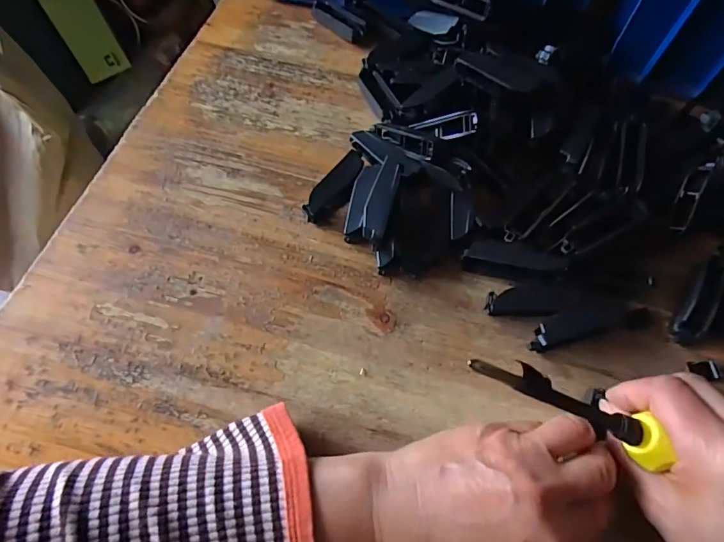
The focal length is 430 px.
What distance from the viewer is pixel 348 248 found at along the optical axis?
33.0cm

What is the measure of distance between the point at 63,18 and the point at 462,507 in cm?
120.0

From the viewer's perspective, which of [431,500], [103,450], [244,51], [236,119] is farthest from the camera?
[244,51]

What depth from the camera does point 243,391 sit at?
27.9 centimetres

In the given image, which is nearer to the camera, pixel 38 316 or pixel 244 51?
pixel 38 316

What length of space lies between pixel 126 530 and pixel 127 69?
1.16 m

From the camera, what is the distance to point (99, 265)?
1.053ft

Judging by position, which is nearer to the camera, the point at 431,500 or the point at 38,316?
the point at 431,500

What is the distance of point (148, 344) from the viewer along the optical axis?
0.961 feet

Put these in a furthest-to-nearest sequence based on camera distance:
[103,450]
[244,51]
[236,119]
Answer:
[244,51]
[236,119]
[103,450]

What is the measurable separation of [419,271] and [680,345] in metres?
0.18

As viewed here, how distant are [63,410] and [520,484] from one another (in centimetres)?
27.2

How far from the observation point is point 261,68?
418mm

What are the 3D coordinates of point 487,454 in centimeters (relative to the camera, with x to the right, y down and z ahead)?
(6.0, 8.8, 20.5)

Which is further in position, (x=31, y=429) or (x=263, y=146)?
(x=263, y=146)

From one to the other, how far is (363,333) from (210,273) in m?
0.12

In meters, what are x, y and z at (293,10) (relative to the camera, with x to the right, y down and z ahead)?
(-0.072, -0.277, 0.457)

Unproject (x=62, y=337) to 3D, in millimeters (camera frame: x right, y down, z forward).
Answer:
(-205, 46, 293)

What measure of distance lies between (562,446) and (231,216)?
27.2 centimetres

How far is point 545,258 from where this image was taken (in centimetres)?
30.0

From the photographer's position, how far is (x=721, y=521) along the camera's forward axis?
17.6 cm

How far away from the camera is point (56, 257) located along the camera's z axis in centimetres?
31.9

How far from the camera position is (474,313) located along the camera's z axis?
1.004ft
